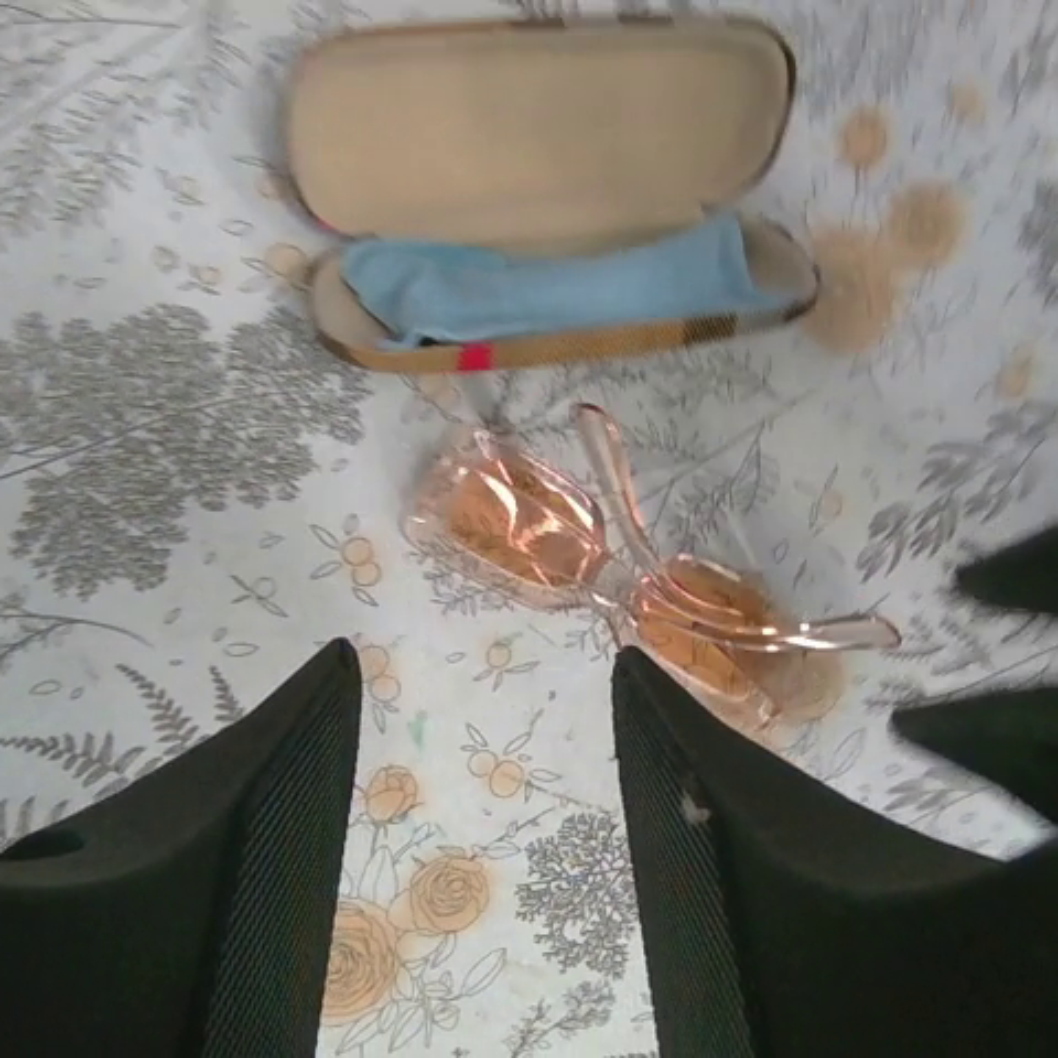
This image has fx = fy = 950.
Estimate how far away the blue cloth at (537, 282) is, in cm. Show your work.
Actual size: about 12.7 cm
Edges: (357, 296), (746, 267)
Apparent size = sqrt((746 - 357)^2 + (296 - 267)^2) = 390 px
Depth = focal length * actual size / apparent size = 950 * 12.7 / 390 = 30.9 cm
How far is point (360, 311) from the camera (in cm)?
29.3
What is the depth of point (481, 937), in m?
0.32
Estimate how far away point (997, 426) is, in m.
0.35
